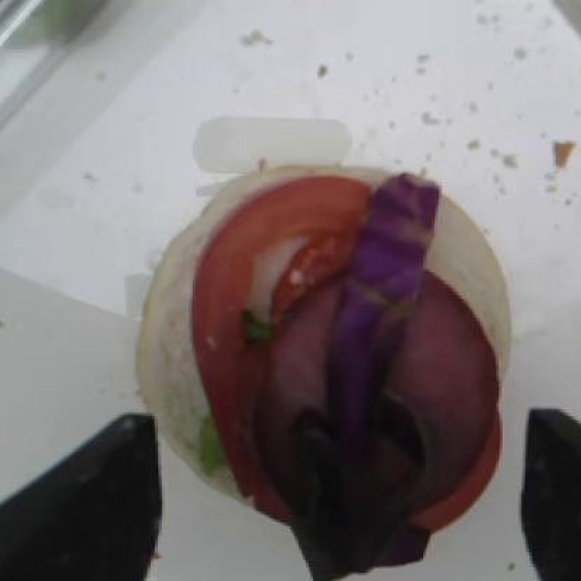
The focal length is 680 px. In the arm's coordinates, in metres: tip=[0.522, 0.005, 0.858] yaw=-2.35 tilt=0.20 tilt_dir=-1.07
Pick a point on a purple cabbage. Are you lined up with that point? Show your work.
Purple cabbage: at (366, 450)
Where the gripper would land: (335, 414)
Error right in the image ≈ 0.006 m
Error up in the image ≈ -0.008 m
Image right, in the arm's axes = (cos(yaw), sin(yaw)) = (cos(-2.35), sin(-2.35)) = (-0.703, -0.711)
Image up, in the arm's axes = (-sin(yaw), cos(yaw)) = (0.711, -0.703)
Move = error right × image right + error up × image up = 0.006 × (-0.703, -0.711) + (-0.008) × (0.711, -0.703) = (-0.010, 0.001) m
New position = tip + move = (0.522, 0.005) + (-0.010, 0.001) = (0.512, 0.006) m
Length of the move = √((-0.010)² + 0.001²) = 0.010 m
Lined up (within 0.02 m)? 0.010 < 0.02, so yes
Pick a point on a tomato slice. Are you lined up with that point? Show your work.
Tomato slice: at (323, 259)
Where the gripper would land: (335, 414)
Error right in the image ≈ -0.001 m
Error up in the image ≈ 0.031 m
Image right, in the arm's axes = (cos(yaw), sin(yaw)) = (cos(-2.35), sin(-2.35)) = (-0.703, -0.711)
Image up, in the arm's axes = (-sin(yaw), cos(yaw)) = (0.711, -0.703)
Move = error right × image right + error up × image up = -0.001 × (-0.703, -0.711) + 0.031 × (0.711, -0.703) = (0.023, -0.021) m
New position = tip + move = (0.522, 0.005) + (0.023, -0.021) = (0.545, -0.016) m
Length of the move = √(0.023² + (-0.021)²) = 0.031 m
Lined up (within 0.02 m)? 0.031 ≥ 0.02, so no
